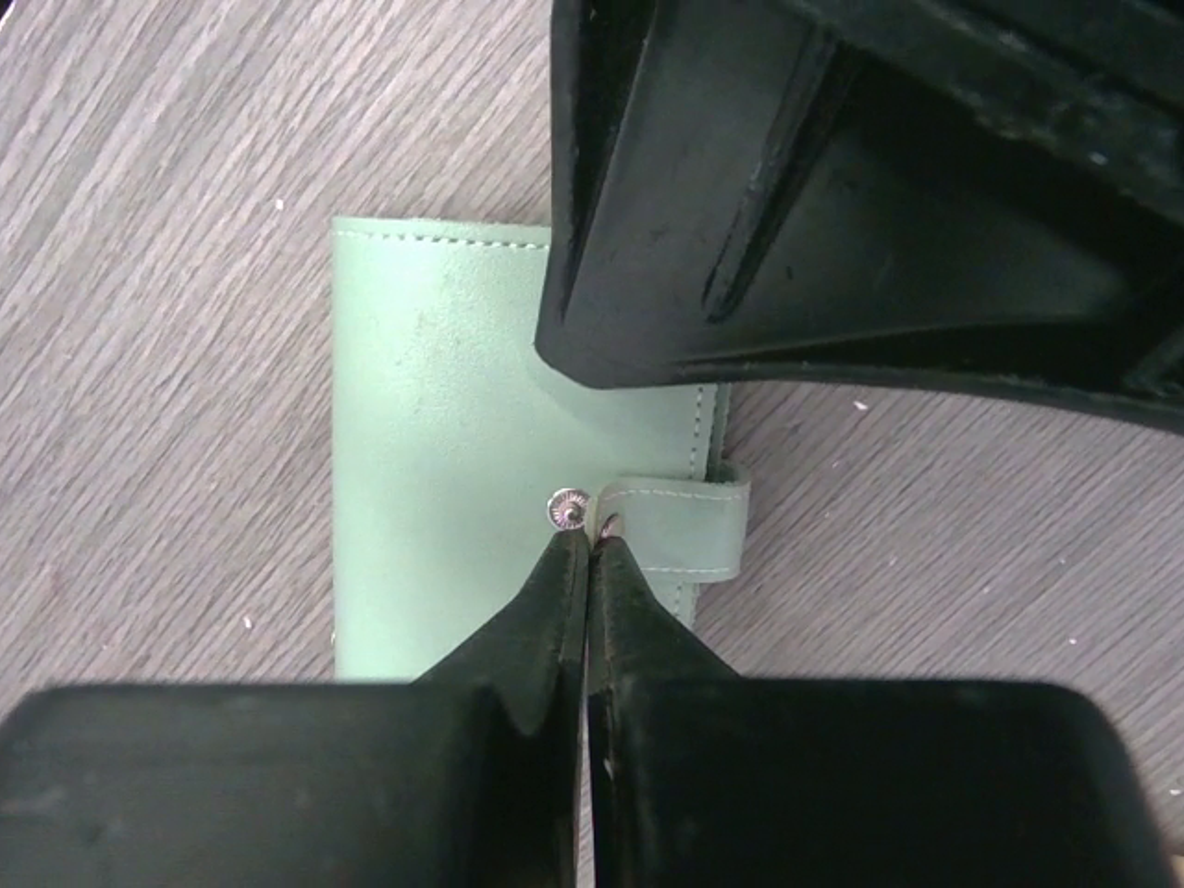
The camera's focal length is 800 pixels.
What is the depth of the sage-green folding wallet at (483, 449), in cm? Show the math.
True size ~ 7.4 cm
Opposite edges: (333, 449), (716, 449)
Size in the image = 716 - 333 = 383 px
Depth = focal length * true size / size in the image = 800 * 7.4 / 383 = 15.5 cm
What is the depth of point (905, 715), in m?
0.03
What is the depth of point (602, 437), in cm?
15.1
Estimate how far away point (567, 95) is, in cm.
8.1
